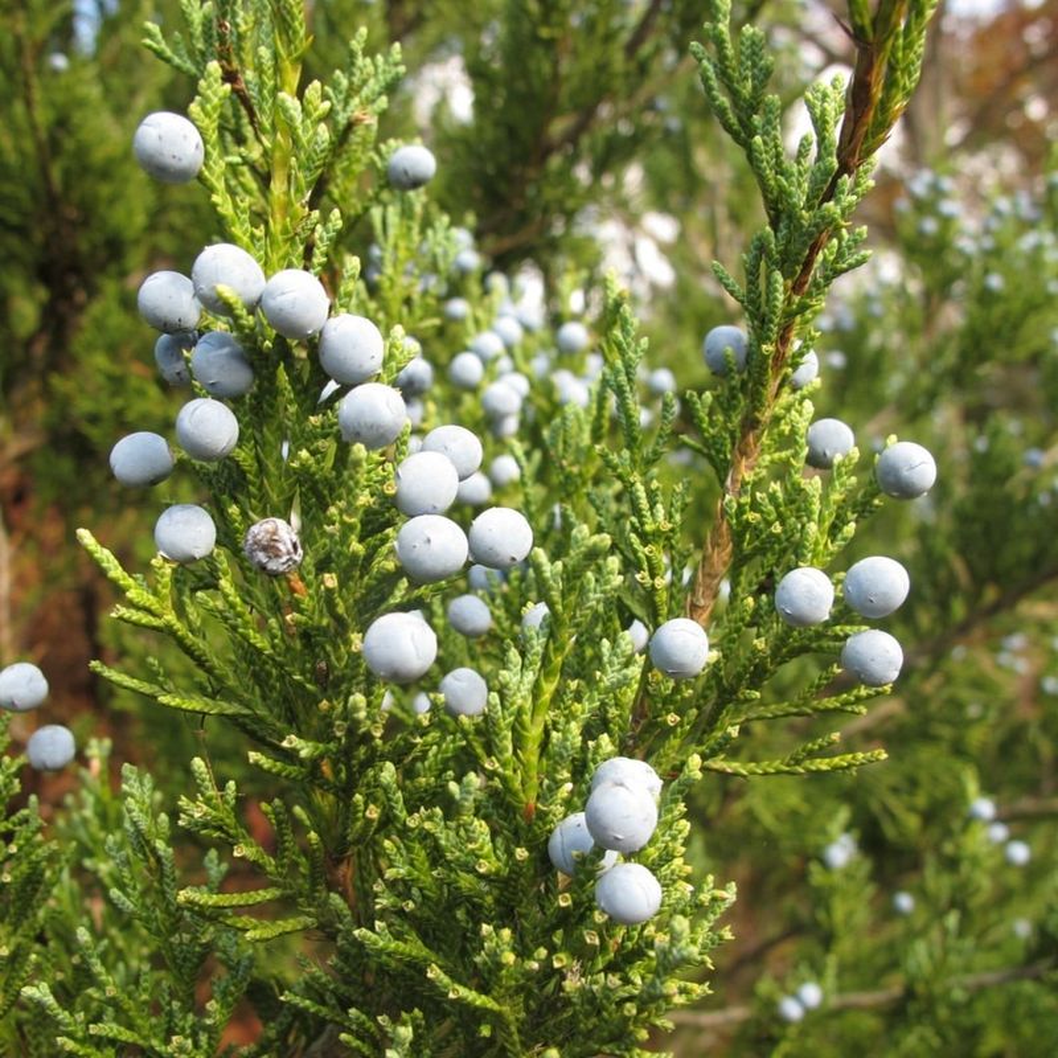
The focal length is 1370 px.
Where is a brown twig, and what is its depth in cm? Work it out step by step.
Position in the image: (798, 287)
Opposite edges: (694, 616), (877, 49)
Size in the image = sqrt((877 - 694)**2 + (616 - 49)**2) = 596 px
Physical size ~ 5.4 cm
Distance from the camera = focal length * physical size / size in the image = 1370 * 5.4 / 596 = 12.4 cm
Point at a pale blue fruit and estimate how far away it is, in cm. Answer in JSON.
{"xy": [400, 647], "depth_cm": 10.4}
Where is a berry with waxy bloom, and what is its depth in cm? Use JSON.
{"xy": [168, 147], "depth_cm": 11.0}
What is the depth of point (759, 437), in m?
0.127
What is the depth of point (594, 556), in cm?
10.9
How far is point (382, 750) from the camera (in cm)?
11.7
